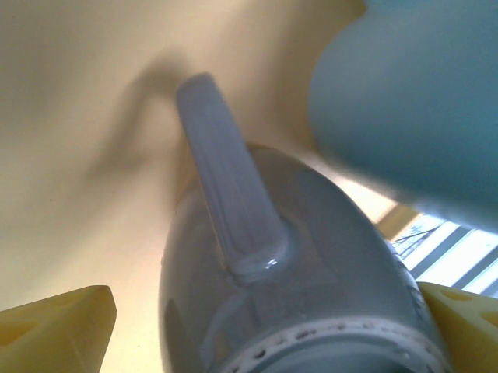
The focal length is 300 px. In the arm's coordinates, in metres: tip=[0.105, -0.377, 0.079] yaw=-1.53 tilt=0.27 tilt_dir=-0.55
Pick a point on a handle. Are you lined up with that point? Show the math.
Handle: pixel (251, 233)
Where the gripper would land: (237, 228)
Error right in the picture ≈ -0.004 m
Error up in the picture ≈ 0.029 m
Picture right, in the arm's axes = (cos(yaw), sin(yaw)) = (cos(-1.53), sin(-1.53)) = (0.041, -0.999)
Picture up, in the arm's axes = (-sin(yaw), cos(yaw)) = (0.999, 0.041)
Move = error right · picture right + error up · picture up = -0.004 · (0.041, -0.999) + 0.029 · (0.999, 0.041) = (0.029, 0.005) m
Target = tip + move = (0.105, -0.377) + (0.029, 0.005) = (0.134, -0.372) m
Length of the move = √(0.029² + 0.005²) = 0.029 m
Lined up (within 0.02 m)? 0.029 ≥ 0.02, so no
